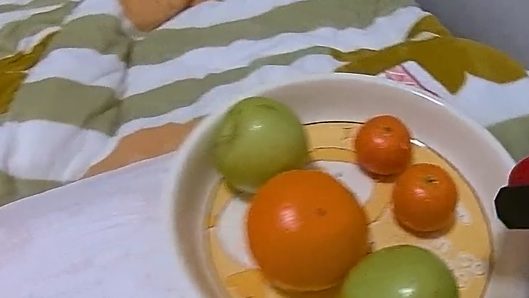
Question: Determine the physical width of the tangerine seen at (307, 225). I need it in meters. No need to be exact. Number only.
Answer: 0.06

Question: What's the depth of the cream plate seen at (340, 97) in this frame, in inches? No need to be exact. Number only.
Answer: 12

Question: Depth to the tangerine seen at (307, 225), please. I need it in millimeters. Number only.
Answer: 218

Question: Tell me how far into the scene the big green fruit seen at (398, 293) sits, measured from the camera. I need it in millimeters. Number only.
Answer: 198

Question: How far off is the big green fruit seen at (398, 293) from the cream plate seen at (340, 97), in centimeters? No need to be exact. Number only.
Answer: 16

